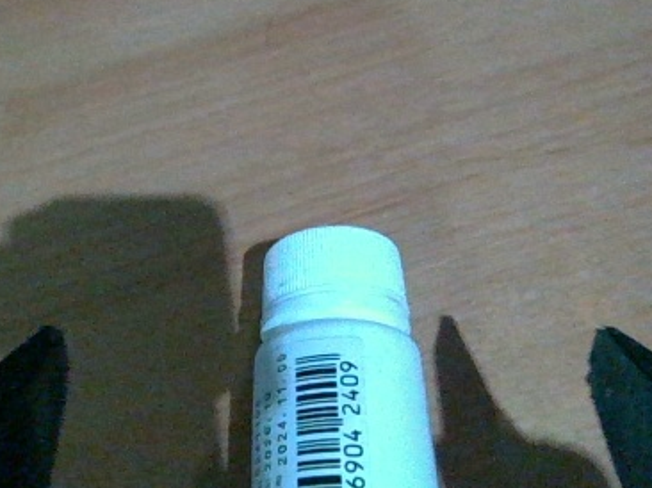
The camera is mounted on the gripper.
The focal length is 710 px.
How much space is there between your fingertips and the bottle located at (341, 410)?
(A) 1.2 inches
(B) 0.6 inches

(B) 0.6 inches

